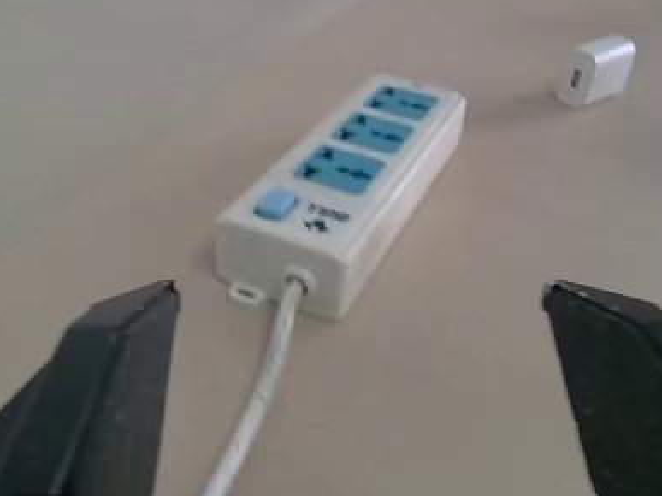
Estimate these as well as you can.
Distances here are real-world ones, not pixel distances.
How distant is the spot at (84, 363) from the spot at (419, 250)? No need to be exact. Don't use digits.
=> Two hundred sixty-four millimetres
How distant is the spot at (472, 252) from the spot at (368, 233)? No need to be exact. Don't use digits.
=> Eighty-one millimetres
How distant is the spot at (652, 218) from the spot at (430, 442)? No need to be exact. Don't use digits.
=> Two hundred one millimetres
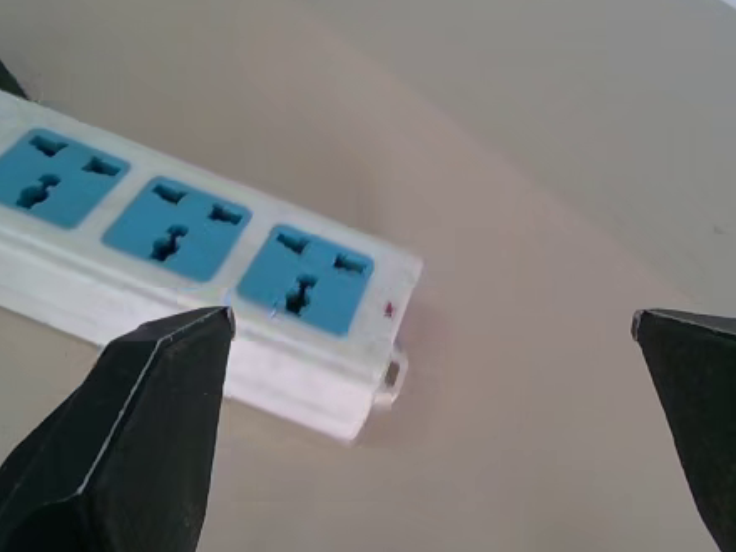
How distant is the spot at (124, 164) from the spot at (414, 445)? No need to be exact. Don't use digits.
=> One hundred thirty-three millimetres
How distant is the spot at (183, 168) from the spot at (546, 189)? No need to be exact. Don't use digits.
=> One hundred eighty-five millimetres
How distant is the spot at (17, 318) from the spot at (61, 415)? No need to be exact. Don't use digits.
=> One hundred seventy millimetres
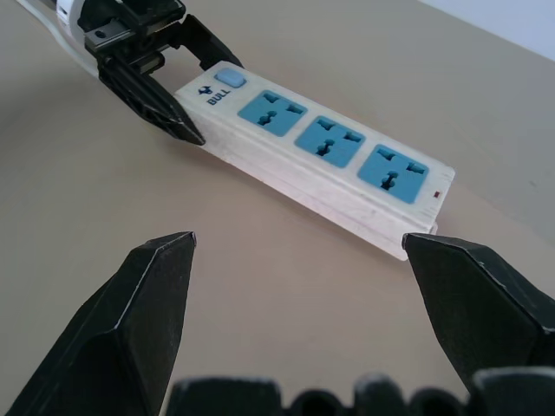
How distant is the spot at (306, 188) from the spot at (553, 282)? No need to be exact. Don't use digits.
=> One hundred ninety-six millimetres
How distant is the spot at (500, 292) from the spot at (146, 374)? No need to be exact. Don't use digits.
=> Sixty-nine millimetres
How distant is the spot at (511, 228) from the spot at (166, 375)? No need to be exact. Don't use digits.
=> Two hundred ninety-two millimetres
